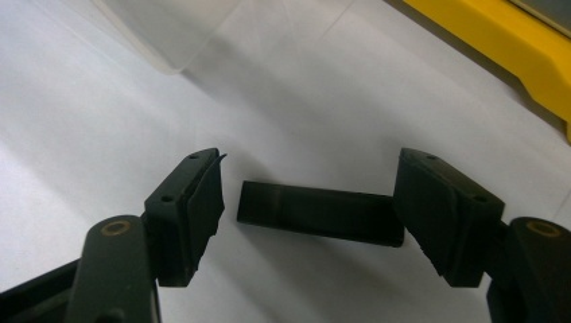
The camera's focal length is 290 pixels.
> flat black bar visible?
Yes.
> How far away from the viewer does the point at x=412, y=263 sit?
Around 11 cm.
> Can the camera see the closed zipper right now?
No.
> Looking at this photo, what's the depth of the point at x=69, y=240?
Around 11 cm.
